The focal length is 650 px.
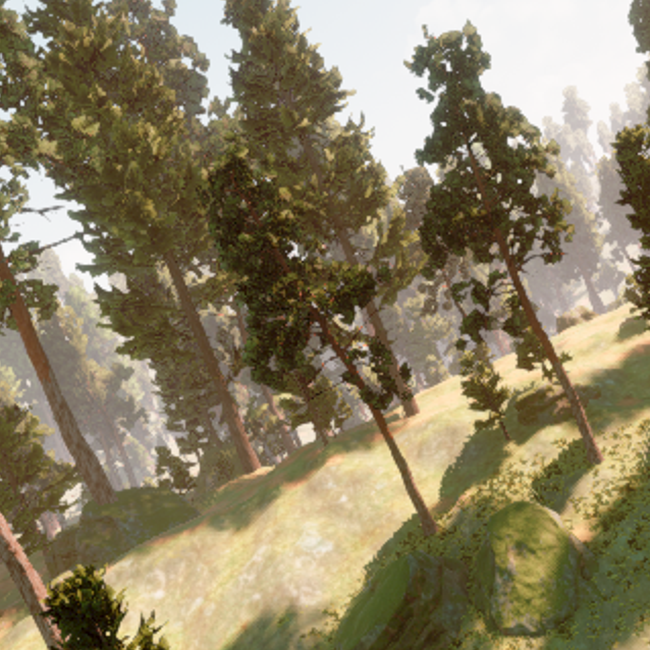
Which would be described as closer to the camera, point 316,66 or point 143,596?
point 143,596

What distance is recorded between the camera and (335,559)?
39.8 metres

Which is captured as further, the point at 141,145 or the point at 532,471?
the point at 141,145

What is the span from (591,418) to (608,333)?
1424cm

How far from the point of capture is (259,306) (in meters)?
33.8

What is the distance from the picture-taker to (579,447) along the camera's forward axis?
3566 cm

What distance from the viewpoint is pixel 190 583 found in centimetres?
4311

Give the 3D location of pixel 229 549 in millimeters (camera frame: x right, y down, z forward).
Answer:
(-6326, 15322, 44651)

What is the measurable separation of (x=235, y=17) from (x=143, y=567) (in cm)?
4408

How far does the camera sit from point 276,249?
117 ft

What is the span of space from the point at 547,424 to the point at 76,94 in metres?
47.4

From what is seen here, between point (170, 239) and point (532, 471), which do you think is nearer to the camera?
point (532, 471)

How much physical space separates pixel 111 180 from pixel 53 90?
8.25m

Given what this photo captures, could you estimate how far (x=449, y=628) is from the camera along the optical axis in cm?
2971

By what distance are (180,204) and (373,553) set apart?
3438 centimetres

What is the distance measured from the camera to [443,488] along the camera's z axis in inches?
1612

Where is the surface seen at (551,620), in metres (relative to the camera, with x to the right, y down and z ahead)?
(9.78, 12.70, 26.77)

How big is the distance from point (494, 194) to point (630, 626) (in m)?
21.5

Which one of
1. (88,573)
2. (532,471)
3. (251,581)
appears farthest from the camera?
(251,581)

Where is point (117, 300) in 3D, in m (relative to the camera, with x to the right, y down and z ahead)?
(-17.80, -2.03, 58.90)

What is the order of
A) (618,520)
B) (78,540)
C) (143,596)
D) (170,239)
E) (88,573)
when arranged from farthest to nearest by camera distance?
(170,239) → (78,540) → (143,596) → (618,520) → (88,573)

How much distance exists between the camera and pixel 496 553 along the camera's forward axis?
29.8m

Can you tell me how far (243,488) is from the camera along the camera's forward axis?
54.6 metres
